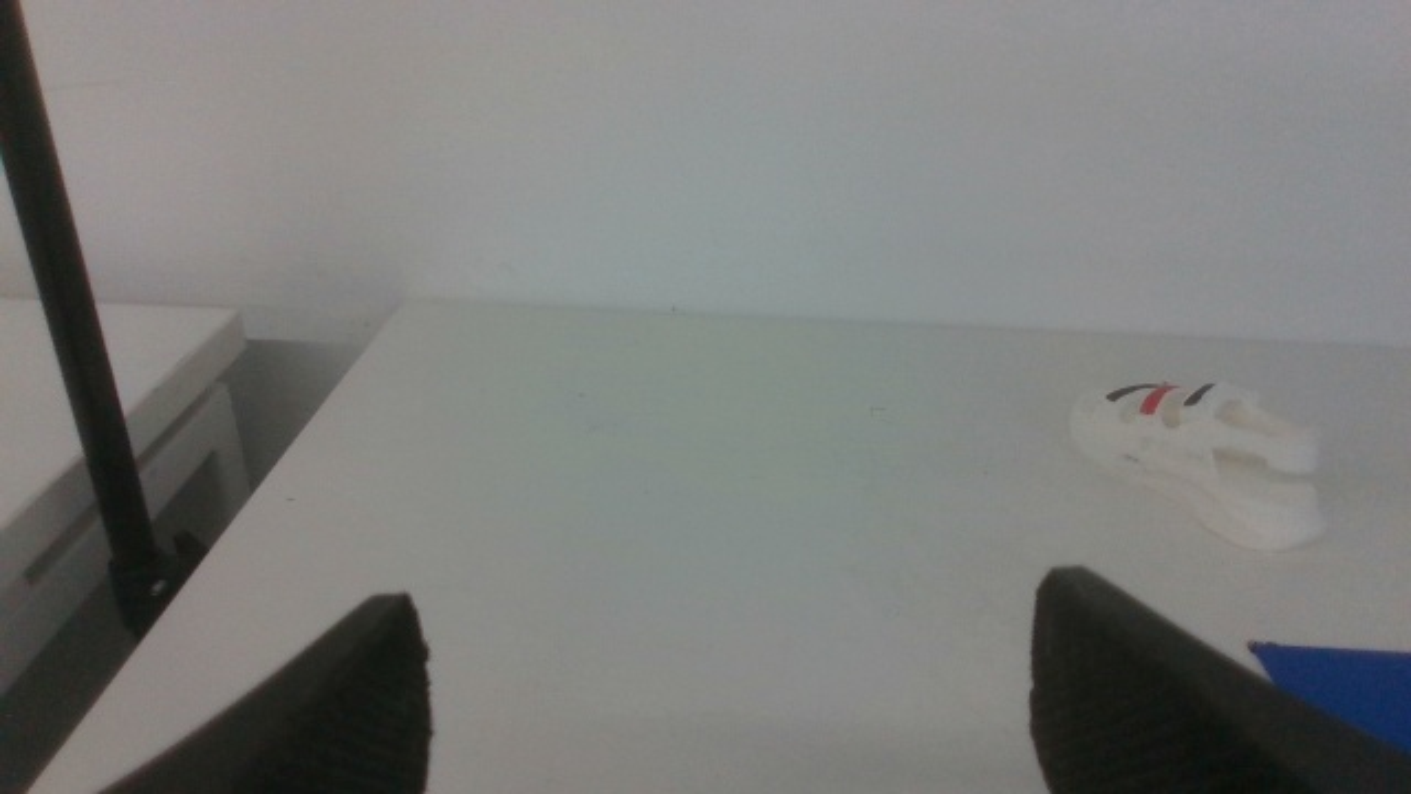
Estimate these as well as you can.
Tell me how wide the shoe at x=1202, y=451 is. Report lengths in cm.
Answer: 6.0 cm.
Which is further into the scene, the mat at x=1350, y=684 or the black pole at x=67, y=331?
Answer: The black pole.
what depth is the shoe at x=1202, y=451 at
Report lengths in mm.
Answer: 462 mm.
